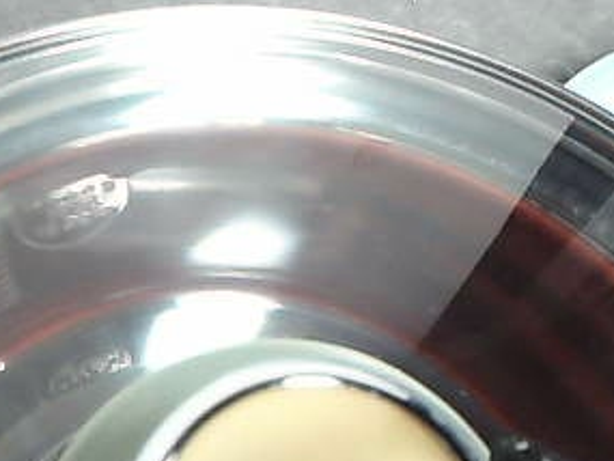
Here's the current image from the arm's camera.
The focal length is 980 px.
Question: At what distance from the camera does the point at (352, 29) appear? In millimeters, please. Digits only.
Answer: 220

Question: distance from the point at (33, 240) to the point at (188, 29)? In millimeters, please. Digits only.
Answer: 58

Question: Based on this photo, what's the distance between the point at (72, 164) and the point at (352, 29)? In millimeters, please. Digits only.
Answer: 69

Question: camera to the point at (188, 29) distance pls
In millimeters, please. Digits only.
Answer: 211

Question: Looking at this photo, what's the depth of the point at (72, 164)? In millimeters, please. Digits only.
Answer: 210

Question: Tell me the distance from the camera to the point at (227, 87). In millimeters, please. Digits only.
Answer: 216

